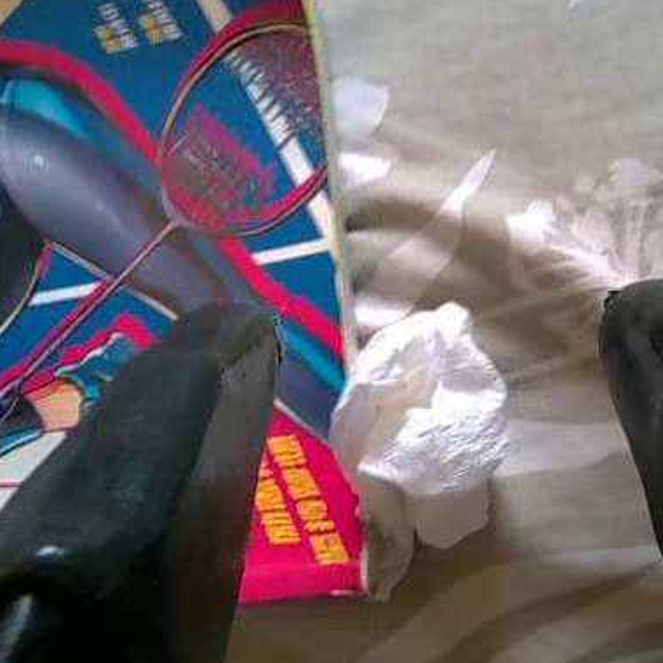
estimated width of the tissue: 3.0 centimeters
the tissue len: 4.6 centimeters
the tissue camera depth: 12.7 centimeters
